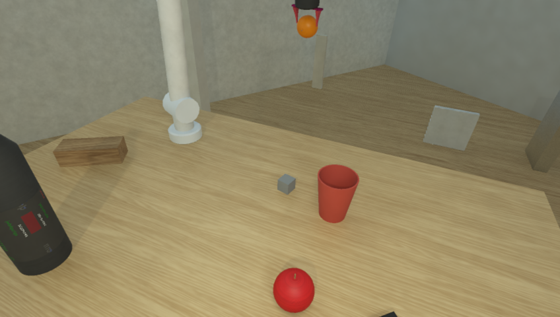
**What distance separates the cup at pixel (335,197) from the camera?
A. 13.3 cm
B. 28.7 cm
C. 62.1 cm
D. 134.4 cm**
C

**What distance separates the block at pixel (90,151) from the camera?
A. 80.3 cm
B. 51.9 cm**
A

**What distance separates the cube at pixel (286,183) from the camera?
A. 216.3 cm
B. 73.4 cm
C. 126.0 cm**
B

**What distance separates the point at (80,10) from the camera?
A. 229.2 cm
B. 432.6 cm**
A

